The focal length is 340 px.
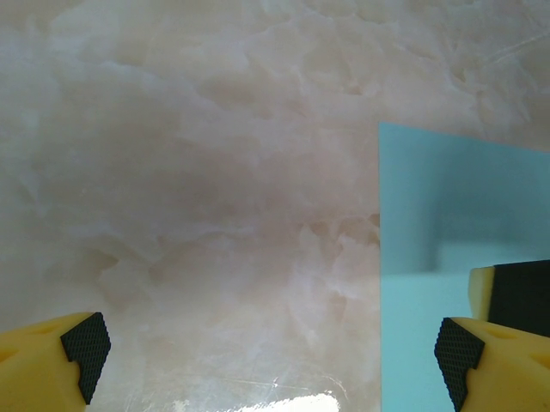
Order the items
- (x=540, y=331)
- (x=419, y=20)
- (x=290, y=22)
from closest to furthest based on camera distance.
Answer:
(x=540, y=331), (x=290, y=22), (x=419, y=20)

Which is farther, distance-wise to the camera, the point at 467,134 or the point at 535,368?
the point at 467,134

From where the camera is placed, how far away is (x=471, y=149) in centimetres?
21.3

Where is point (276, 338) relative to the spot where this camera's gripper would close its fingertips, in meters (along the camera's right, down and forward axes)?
(0.002, 0.024, 0.058)

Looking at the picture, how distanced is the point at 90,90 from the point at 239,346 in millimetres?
119

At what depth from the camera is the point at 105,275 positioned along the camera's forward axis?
0.126m

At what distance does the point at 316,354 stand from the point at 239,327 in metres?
0.042

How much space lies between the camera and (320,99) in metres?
0.170

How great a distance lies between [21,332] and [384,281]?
0.511 feet

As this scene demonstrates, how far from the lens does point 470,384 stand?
0.080 metres

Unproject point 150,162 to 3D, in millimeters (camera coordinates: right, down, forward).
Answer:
(-48, -19, 135)

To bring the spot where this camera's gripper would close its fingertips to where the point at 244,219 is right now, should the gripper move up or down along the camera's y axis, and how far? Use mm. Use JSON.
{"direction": "up", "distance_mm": 30}

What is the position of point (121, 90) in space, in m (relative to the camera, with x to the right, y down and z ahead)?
(-0.059, -0.047, 0.133)

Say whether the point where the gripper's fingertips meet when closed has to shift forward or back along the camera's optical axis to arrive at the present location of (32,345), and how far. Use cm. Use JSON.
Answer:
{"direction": "back", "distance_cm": 2.3}

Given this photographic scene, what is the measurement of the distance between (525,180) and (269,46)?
202 mm

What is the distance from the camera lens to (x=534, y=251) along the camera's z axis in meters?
0.232

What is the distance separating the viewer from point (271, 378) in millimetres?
149

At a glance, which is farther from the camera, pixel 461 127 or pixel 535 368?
pixel 461 127

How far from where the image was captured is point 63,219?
122 mm

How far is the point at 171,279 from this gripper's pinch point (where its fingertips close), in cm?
5.8

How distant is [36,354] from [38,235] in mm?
65

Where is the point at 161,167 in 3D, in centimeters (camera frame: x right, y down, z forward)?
(-4.4, -1.7, 13.7)

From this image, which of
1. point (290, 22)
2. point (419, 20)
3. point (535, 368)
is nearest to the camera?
point (535, 368)

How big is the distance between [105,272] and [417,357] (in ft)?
0.539

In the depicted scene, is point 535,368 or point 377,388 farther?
point 377,388

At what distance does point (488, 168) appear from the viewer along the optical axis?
219mm

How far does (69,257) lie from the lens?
12.2 centimetres
